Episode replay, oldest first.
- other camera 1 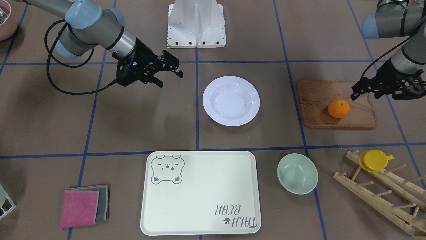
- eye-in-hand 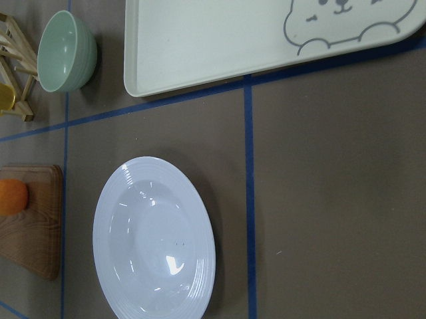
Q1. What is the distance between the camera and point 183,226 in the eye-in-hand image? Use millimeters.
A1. Depth: 382 mm.

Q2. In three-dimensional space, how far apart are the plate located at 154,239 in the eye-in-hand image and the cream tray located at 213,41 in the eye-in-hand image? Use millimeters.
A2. 267 mm or so.

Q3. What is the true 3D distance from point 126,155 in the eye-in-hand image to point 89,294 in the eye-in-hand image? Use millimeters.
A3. approx 247 mm

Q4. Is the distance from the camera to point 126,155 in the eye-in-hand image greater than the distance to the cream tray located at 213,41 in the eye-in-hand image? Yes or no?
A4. Yes

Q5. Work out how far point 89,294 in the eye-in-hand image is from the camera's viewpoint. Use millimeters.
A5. It's roughly 511 mm from the lens.

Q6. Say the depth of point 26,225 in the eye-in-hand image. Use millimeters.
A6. It's about 634 mm away.

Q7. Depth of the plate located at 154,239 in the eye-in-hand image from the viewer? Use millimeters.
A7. Its depth is about 412 mm.

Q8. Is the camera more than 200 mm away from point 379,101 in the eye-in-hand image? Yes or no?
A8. Yes

